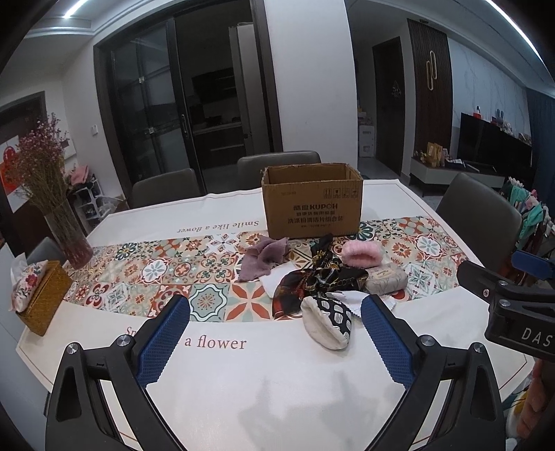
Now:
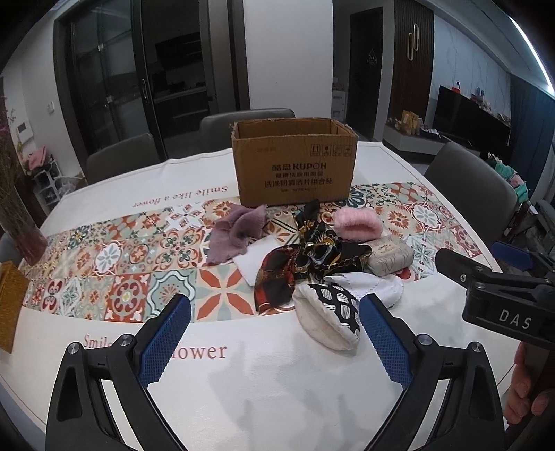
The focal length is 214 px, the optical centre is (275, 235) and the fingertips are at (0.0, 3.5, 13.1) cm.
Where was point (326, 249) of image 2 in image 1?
[329, 272]
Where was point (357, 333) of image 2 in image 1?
[346, 335]
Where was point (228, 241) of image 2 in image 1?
[256, 264]
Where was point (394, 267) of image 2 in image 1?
[388, 288]
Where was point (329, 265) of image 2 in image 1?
[330, 283]
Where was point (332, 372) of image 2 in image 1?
[326, 366]
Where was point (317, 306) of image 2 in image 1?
[316, 313]
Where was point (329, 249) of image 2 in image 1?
[331, 272]
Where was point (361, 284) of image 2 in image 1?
[356, 300]
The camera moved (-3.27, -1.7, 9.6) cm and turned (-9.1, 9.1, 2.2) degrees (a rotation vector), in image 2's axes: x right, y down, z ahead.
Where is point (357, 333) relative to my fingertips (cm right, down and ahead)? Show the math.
In image 1: (346, 335)
Lens distortion: noticeable, but triangulation still works here
Without the rotation = (346, 335) rotated by (9.1, -9.1, -2.2) degrees = (310, 291)
Parallax in x = 310 - 357 = -47 px
Pixels from centre = 310 - 275 = 35 px
Depth = (focal length * move right - pixels from centre * move ahead) / parallax = (214 * (-3.27) - 35 * 9.6) / (-47) = (-699.78 - 336) / (-47) = -1035.78 / (-47) = 22.0 cm
Right of the camera ~ 9.8 cm
Down from the camera ~ 11.4 cm
Offset = (right, down, depth) - fingertips = (9.8, 11.4, 22.0) - (0.0, 3.5, 13.1) = (9.8, 7.9, 8.9) cm
Between the fingers? no
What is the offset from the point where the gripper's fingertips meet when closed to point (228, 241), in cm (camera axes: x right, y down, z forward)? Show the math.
In image 1: (256, 264)
Lens distortion: too large to triangulate
Depth ~ 37.0 cm
Right of the camera ~ -8.3 cm
Down from the camera ~ 0.9 cm
Offset = (right, down, depth) - fingertips = (-8.3, 0.9, 37.0) - (0.0, 3.5, 13.1) = (-8.3, -2.6, 23.9) cm
Between the fingers? no
